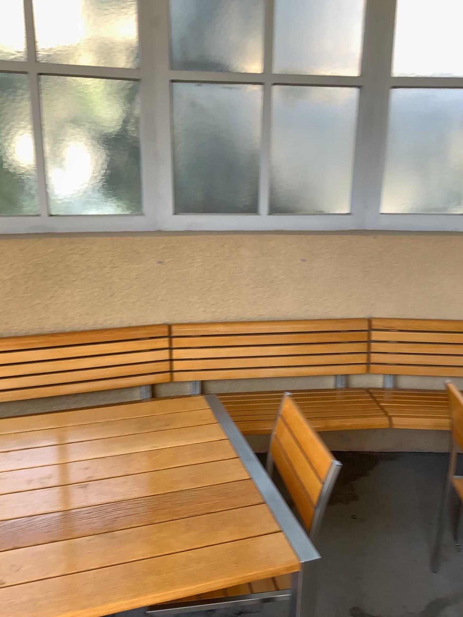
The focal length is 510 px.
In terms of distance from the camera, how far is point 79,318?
2.56 metres

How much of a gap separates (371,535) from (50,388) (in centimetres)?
164

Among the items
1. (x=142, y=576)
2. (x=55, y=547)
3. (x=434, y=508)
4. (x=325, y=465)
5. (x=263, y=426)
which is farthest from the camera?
(x=434, y=508)

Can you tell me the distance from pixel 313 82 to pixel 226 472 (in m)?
2.04

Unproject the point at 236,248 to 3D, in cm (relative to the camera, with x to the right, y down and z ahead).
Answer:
(3, -28, 267)

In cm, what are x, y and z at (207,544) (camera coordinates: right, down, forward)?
(-5, 58, 122)

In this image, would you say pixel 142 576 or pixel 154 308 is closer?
pixel 142 576

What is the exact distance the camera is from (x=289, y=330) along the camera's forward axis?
273cm

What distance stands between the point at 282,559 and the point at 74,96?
2.22m

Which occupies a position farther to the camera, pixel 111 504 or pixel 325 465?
pixel 325 465

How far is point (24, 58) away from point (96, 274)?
3.39ft

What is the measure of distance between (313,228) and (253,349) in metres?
0.71

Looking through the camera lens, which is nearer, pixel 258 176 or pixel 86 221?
pixel 86 221

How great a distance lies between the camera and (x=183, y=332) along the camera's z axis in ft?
8.66

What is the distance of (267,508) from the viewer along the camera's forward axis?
1341 mm

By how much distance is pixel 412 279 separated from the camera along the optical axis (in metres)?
2.78

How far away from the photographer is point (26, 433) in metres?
1.68

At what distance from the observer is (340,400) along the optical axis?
2.61m

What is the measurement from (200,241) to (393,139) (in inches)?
46.5

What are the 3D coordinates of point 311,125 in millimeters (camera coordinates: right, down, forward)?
(425, -932, 2715)

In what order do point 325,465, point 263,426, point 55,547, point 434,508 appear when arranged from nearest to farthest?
point 55,547 → point 325,465 → point 263,426 → point 434,508

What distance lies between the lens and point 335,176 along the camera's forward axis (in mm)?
2799

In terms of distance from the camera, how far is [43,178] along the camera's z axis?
2514 millimetres
